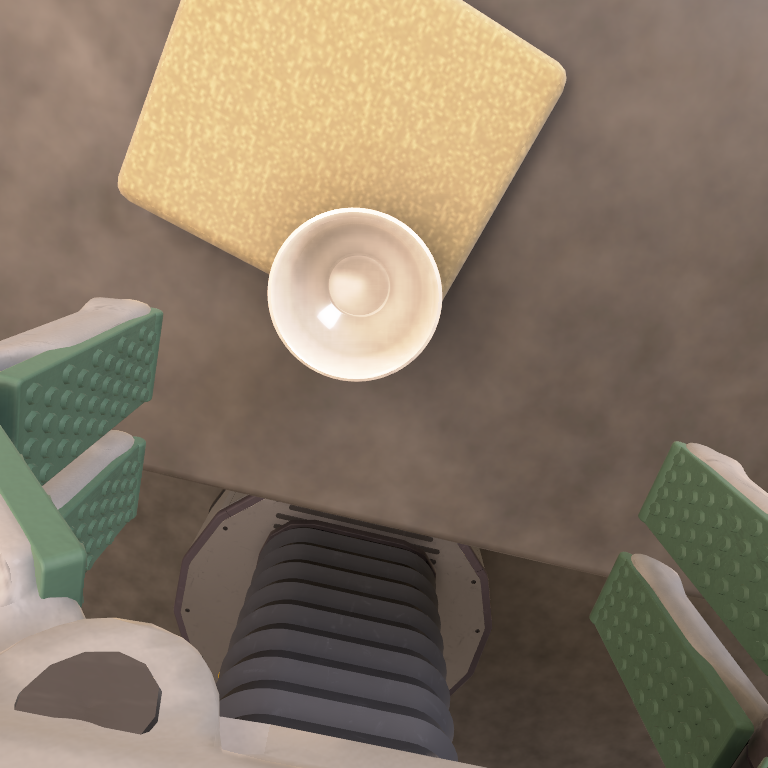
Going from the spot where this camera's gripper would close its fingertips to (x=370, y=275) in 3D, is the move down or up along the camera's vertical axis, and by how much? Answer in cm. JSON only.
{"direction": "up", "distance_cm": 7.7}

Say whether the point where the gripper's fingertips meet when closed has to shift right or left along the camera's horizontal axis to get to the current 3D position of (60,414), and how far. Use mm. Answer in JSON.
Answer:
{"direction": "left", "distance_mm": 52}

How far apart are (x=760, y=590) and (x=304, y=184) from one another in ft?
0.83

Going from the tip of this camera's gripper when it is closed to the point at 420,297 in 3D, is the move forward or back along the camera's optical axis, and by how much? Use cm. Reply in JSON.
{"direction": "forward", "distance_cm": 15.1}

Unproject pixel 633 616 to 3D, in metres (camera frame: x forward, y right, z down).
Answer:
(0.122, 0.054, 0.051)

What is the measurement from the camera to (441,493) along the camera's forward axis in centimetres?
36.2

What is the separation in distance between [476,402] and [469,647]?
87.2cm

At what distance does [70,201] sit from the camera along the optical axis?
0.996 ft

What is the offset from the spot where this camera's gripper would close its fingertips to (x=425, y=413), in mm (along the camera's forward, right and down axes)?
(216, 23, -3)

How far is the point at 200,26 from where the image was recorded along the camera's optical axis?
259mm

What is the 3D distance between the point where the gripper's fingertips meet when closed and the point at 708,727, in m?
0.07

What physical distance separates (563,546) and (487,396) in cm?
12.2

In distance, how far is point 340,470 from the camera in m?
0.36

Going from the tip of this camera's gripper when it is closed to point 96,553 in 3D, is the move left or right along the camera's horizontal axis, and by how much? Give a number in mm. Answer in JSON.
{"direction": "left", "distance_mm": 61}

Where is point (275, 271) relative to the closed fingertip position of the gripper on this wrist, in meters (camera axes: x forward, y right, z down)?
(0.124, -0.052, -0.072)

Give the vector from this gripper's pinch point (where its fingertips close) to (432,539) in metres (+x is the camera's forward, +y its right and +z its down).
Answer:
(0.851, 0.082, 0.251)

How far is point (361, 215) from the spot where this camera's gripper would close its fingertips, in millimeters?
151

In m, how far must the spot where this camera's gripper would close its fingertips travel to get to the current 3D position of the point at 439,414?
0.22

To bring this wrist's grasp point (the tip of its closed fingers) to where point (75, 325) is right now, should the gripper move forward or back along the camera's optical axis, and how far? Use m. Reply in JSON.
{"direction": "back", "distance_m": 0.035}

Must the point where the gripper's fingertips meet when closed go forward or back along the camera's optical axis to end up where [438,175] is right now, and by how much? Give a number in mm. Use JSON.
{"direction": "forward", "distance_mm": 152}
